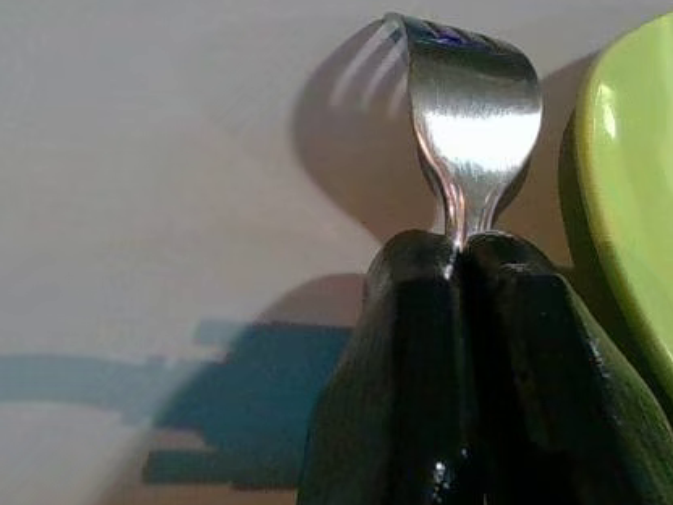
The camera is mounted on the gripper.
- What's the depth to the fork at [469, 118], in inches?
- 4.5 in.
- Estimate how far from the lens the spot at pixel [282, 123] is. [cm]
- 11.7 cm.
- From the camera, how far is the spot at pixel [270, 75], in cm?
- 12.1 cm.
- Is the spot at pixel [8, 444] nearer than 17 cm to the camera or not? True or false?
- True.
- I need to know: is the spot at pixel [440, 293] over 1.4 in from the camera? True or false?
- True.
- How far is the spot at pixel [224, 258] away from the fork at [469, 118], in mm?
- 49 mm.
